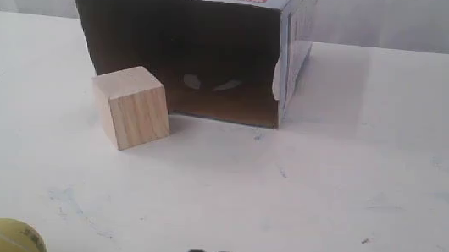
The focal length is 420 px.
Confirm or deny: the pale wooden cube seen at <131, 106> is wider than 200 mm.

no

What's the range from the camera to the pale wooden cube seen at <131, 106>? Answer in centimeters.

42.3

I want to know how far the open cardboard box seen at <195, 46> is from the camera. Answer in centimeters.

44.6

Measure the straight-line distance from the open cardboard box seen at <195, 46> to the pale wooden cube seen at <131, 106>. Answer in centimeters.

9.5

